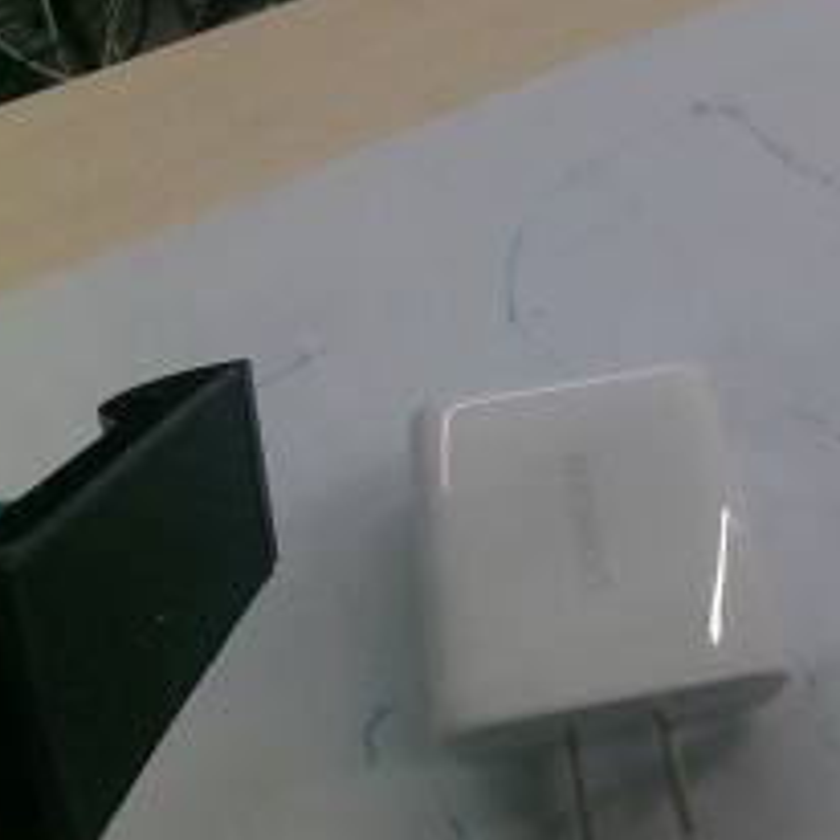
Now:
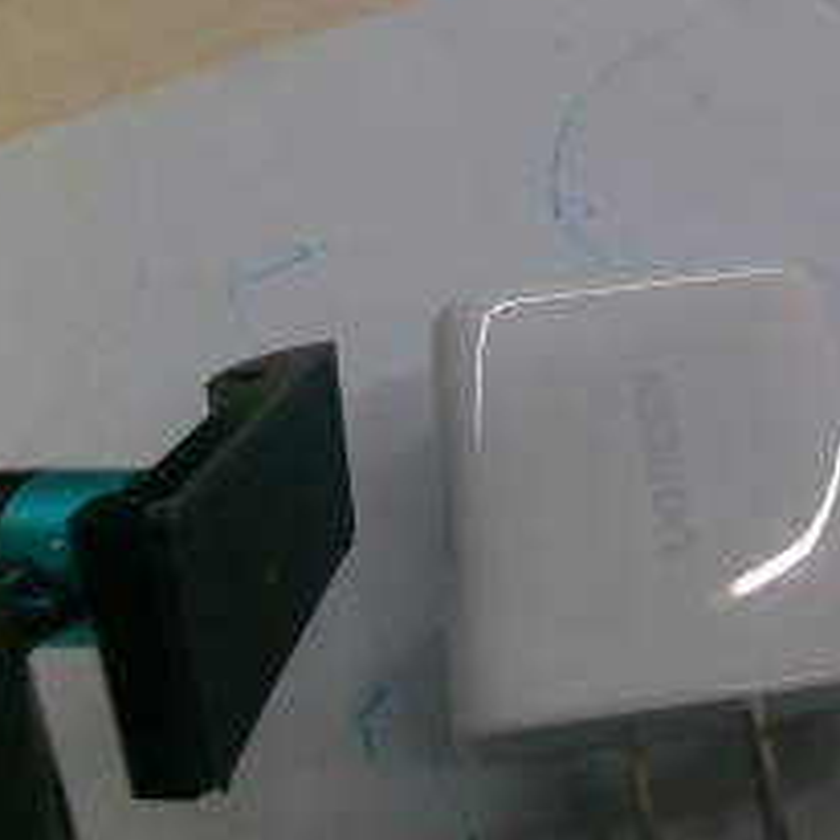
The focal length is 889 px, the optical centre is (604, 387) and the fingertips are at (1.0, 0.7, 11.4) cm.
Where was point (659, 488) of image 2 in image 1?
[582, 543]
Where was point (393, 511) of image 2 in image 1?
[384, 568]
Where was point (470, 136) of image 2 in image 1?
[439, 253]
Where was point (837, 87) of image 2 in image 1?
[743, 195]
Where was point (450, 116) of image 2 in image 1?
[422, 236]
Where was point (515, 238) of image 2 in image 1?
[477, 338]
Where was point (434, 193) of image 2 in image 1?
[410, 304]
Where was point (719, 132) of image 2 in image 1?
[645, 239]
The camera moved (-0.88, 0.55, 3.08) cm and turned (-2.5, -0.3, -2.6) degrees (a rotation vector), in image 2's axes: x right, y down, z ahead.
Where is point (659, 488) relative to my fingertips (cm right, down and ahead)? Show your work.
Match in image 1: (582, 543)
Lens distortion: small
With the camera's turn undone = (582, 543) rotated by (2.5, 0.3, 2.6) degrees = (581, 502)
Parallax in x = 581 − 659 = -78 px
Pixels from centre = 581 − 604 = -23 px
Depth = (focal length × move right − pixels from centre × move ahead) / parallax = (889 × (-0.88) − (-23) × 3.08) / (-78) = (-782.32 − (-70.84)) / (-78) = -711.48 / (-78) = 9.1 cm
Right of the camera = (x − centre x) × depth / focal length = (659 − 604) × 9.1 / 889 = 0.6 cm
Down from the camera = (y − centre y) × depth / focal length = (488 − 387) × 9.1 / 889 = 1.0 cm
Offset = (right, down, depth) − fingertips = (0.6, 1.0, 9.1) − (1.0, 0.7, 11.4) = (-0.4, 0.3, -2.3) cm
Would the fingertips close on that exact spot? yes
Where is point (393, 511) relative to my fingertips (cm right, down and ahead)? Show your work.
Match in image 1: (384, 568)
Lens distortion: small
With the camera's turn undone = (384, 568) rotated by (2.5, 0.3, 2.6) degrees = (384, 518)
Parallax in x = 384 − 393 = -9 px, too small to triangulate
Depth ≈ 11.9 cm
Right of the camera = (x − centre x) × depth / focal length = (393 − 604) × 11.9 / 889 = -2.8 cm
Down from the camera = (y − centre y) × depth / focal length = (511 − 387) × 11.9 / 889 = 1.7 cm
Offset = (right, down, depth) − fingertips = (-2.8, 1.7, 11.9) − (1.0, 0.7, 11.4) = (-3.8, 1.0, 0.5) cm
Would the fingertips close on that exact spot? maybe
